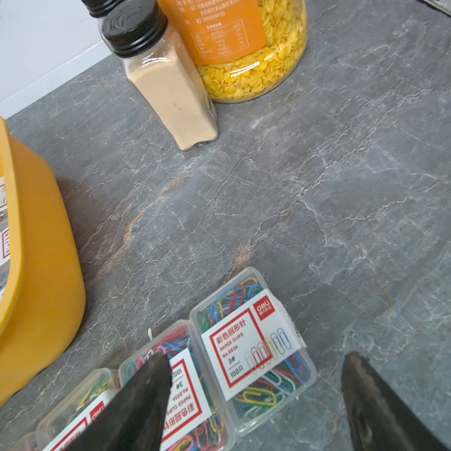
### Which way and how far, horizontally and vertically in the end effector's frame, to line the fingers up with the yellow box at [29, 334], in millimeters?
left 143 millimeters, down 49 millimeters

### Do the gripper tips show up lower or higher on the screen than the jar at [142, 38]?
lower

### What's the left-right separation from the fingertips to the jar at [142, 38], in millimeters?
left 76 millimeters

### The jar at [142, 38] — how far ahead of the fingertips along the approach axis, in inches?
~5 inches

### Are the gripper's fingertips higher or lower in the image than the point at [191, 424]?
higher

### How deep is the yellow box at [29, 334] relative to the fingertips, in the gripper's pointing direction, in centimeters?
~5 centimeters

